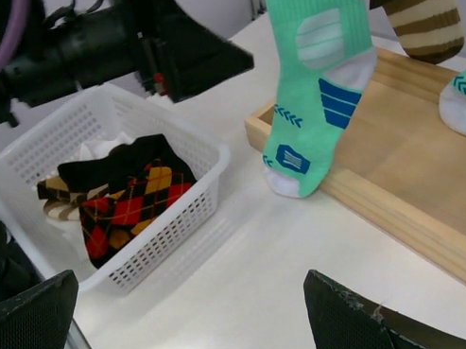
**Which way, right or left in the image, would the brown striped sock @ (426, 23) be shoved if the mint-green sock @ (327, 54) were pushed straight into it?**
right

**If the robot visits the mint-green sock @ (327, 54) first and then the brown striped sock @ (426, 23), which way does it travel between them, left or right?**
right

